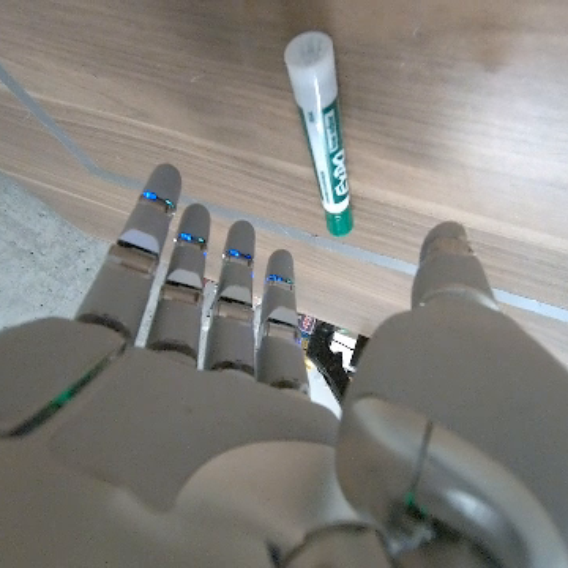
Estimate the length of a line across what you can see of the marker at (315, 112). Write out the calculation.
Real span ≈ 10.7 cm
Opposite edges: (306, 32), (329, 229)
Apparent span = √((329 − 306)² + (229 − 32)²) = 198 px
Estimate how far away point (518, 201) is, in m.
0.17
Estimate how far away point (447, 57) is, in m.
0.12
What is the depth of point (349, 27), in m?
0.13
